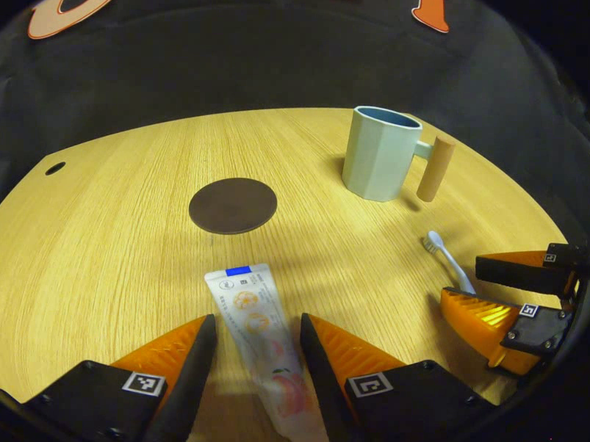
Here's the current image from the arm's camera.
The depth of the coaster at (232, 205) exceeds that of the spot at pixel (410, 269) by 4.3 cm.
The wooden desktop at (96, 244) is at a depth of 16.7 cm.
The toothpaste at (261, 336) is at a depth of 12.5 cm.
Seen from the camera, the spot at pixel (145, 62) lies further off than the spot at pixel (405, 239) by about 8.1 cm.
